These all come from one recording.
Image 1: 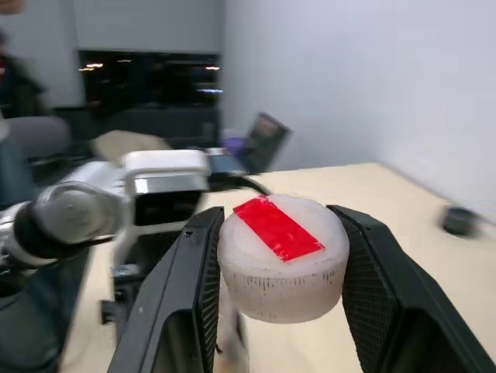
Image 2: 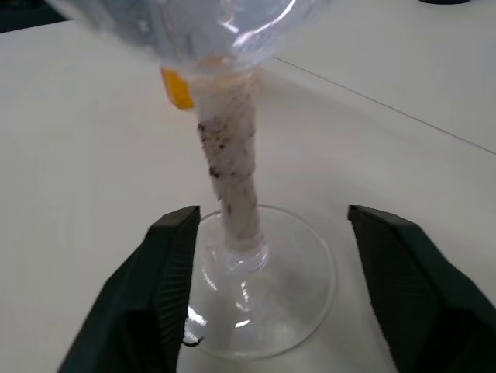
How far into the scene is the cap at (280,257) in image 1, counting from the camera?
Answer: approx. 7.8 cm
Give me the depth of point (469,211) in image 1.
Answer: approx. 58.6 cm
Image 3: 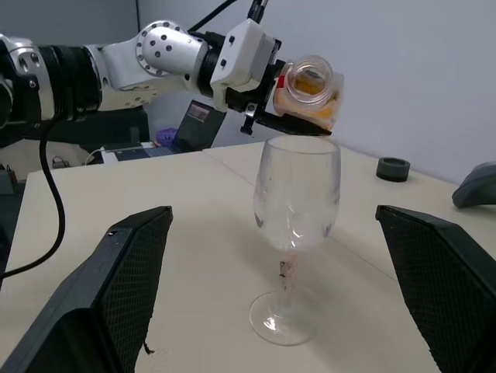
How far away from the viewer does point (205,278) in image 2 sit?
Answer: approx. 11.9 cm
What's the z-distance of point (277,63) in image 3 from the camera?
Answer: approx. 27.4 cm
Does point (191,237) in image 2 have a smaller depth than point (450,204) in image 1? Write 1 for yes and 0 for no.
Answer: 1
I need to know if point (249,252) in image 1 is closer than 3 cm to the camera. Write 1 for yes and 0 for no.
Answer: 0
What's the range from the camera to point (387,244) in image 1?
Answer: approx. 7.4 cm
